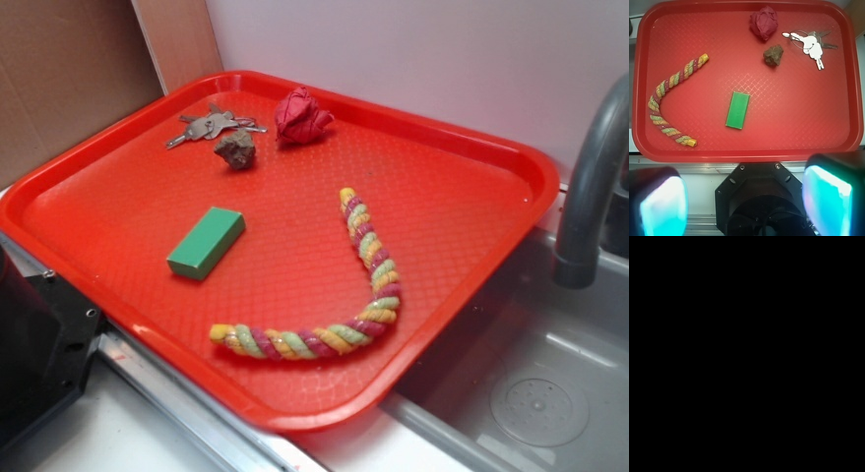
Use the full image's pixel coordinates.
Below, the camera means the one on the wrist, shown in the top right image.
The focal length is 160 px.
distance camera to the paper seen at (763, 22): 10.7 in
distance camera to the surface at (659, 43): 11.6 in
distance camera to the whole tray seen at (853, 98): 11.3 in
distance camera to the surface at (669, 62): 11.5 in
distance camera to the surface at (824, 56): 11.9 in
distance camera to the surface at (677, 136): 10.9 in
